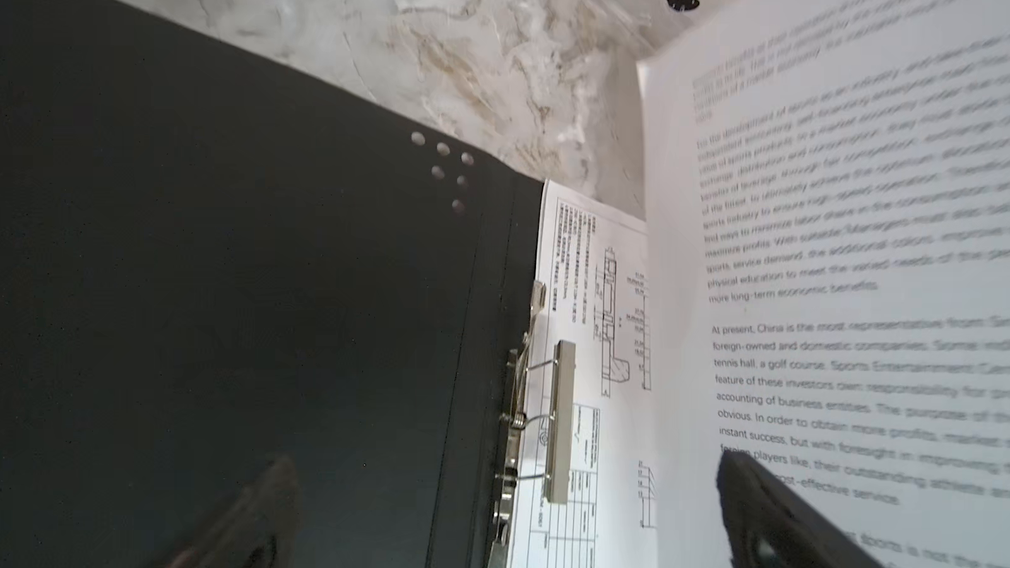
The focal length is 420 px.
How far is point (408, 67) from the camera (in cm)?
25.9
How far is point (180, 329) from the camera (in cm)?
16.5
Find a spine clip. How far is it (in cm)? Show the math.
Pixel: (557, 420)
Edge pixels: (505, 436), (571, 443)
Apparent span = √((571 − 505)² + (443 − 436)²) = 66 px
Actual span ≈ 3.3 cm
Distance = focal length × actual span ÷ apparent span = 420 × 3.3 ÷ 66 = 21.0 cm
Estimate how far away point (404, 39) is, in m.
0.264
